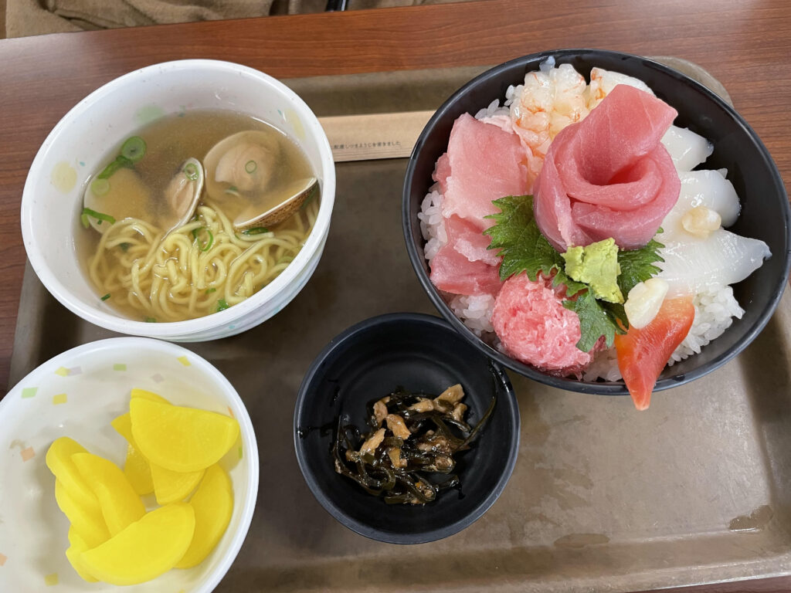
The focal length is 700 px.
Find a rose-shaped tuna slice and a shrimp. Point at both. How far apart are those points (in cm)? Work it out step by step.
Rose-shaped tuna slice: at (608, 174), depth ≈ 29.2 cm
Shrimp: at (555, 106), depth ≈ 31.6 cm
Gap across the image ≈ 3.9 cm
Depth gap = 31.6 - 29.2 = 2.4 cm
Distance = √(gap across the image² + depth gap²) = √(3.9² + 2.4²) = 4.6 cm
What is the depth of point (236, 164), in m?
0.343
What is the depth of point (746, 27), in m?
0.387
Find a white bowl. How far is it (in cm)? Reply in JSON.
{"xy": [119, 124], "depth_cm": 33.1}
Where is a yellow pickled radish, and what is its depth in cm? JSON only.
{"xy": [144, 547], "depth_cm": 27.5}
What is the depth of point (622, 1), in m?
0.393
